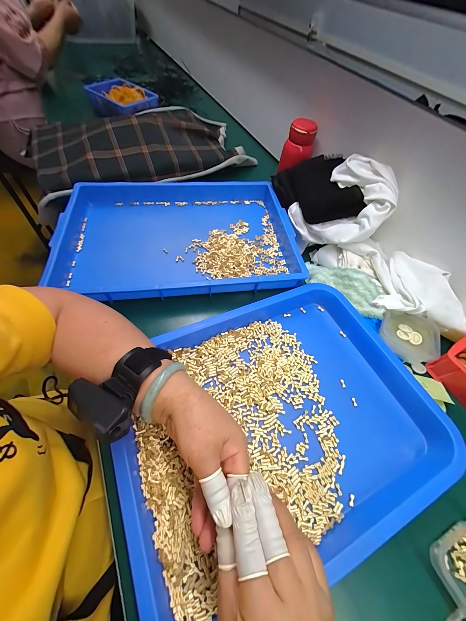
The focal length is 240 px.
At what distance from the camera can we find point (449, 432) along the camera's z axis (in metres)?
0.29

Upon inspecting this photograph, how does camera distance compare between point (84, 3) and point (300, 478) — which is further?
point (84, 3)

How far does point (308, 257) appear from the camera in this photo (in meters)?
0.49

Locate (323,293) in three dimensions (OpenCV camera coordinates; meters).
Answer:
(0.154, -0.028, 0.399)

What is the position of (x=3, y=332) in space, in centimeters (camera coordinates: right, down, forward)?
(-21.0, 2.1, 21.6)

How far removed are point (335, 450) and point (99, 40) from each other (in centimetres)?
192.3

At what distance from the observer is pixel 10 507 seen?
0.19 meters

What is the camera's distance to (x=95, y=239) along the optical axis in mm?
474

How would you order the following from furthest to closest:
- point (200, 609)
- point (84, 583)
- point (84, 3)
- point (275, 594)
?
point (84, 3)
point (84, 583)
point (200, 609)
point (275, 594)

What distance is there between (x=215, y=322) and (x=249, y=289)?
4.08 inches

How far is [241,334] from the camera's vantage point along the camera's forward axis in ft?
1.21

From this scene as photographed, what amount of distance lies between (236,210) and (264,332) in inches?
12.56

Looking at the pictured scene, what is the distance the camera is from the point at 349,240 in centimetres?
41.3

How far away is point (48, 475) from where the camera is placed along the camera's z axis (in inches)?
9.00

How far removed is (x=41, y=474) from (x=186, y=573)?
167mm

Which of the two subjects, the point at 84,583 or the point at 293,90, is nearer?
the point at 84,583

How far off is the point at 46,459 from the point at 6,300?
0.16 meters

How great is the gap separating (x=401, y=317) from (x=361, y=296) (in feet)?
0.26

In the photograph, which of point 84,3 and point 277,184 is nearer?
point 277,184

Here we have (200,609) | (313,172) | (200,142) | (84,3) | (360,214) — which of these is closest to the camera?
(200,609)

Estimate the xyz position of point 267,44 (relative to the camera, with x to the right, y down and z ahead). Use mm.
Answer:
(121, -926, 819)

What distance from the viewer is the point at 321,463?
285 millimetres

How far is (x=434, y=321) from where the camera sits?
15.17 inches
